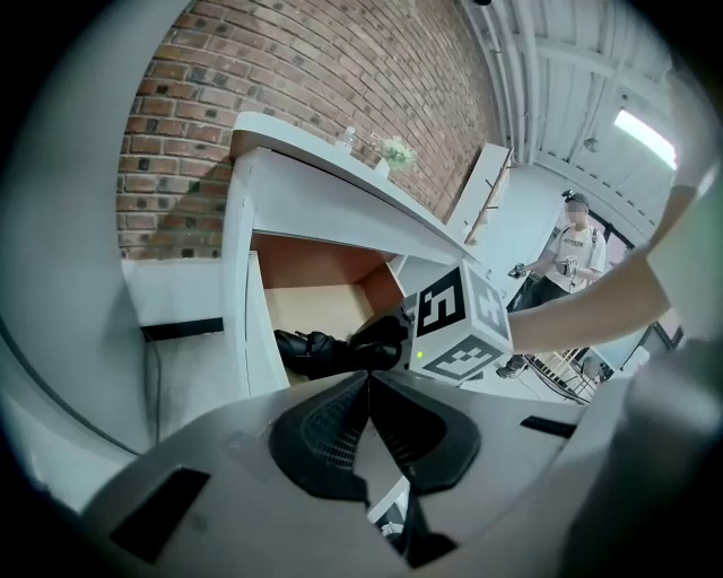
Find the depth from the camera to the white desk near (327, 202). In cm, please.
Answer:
about 18.0 centimeters
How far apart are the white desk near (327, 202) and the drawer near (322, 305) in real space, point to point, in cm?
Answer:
about 20.4 centimeters
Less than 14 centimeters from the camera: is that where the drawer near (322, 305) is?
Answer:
no
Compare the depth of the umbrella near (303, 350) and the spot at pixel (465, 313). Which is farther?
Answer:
the umbrella near (303, 350)
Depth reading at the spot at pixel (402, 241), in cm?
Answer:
about 32.5 centimeters
